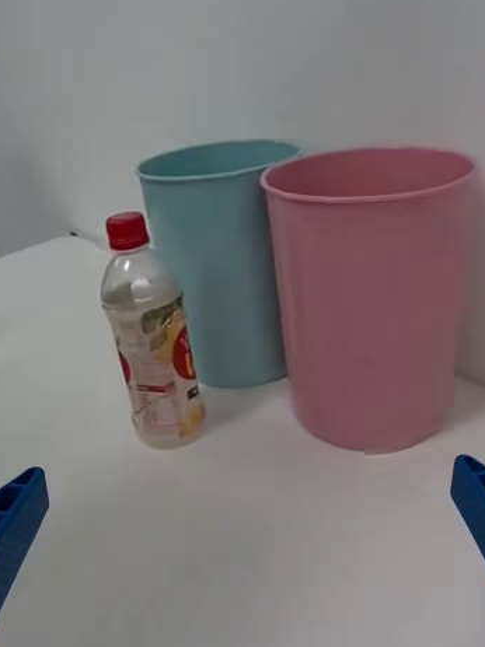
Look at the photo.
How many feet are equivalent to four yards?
Four yards are equivalent to twelve feet.
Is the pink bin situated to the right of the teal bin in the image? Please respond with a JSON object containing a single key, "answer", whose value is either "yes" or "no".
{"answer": "yes"}
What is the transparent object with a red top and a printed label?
It is a plastic bottle.
Give an estimate of the distance between the blue bin at (220, 263) and the pink bin at (366, 290).
About 15.6 cm apart.
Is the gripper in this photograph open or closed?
It is open.
